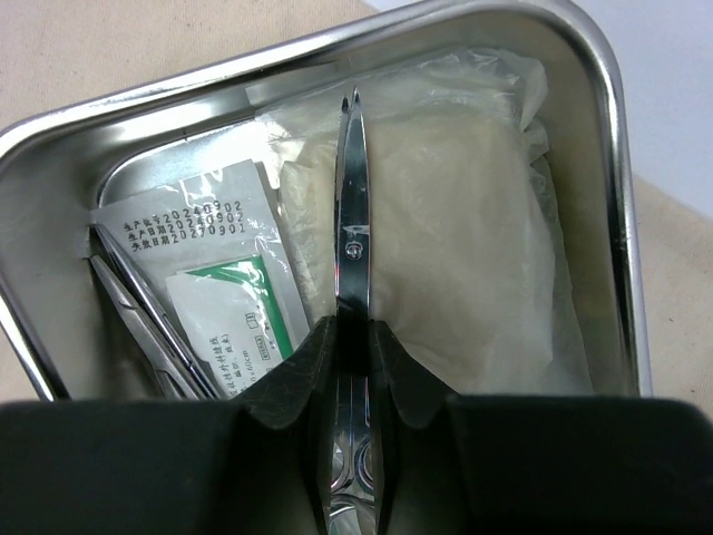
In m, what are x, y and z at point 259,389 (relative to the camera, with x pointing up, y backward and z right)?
(-0.024, -0.085, -0.018)

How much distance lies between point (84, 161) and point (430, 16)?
98mm

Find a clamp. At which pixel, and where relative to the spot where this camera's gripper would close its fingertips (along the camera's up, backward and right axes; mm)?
[351,201], offset (38, 19, 2)

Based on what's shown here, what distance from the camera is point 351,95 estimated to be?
0.12 meters

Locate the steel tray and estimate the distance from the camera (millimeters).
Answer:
[168, 112], 109 millimeters

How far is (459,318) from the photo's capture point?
145mm

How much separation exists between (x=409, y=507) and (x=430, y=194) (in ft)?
0.32

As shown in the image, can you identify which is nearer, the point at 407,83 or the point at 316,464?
the point at 316,464

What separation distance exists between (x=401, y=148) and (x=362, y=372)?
0.07m

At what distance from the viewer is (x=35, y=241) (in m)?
0.12

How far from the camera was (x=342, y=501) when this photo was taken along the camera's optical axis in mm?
156

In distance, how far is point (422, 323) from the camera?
0.15 metres

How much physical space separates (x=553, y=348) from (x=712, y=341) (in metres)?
0.06

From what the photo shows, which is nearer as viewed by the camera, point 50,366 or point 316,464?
point 316,464

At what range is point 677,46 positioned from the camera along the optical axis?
0.13 m

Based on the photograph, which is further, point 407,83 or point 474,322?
point 474,322

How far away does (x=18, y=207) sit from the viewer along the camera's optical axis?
0.11m

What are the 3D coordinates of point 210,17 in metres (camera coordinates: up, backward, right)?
(0.073, -0.128, -0.042)

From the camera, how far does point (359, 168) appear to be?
5.07 inches
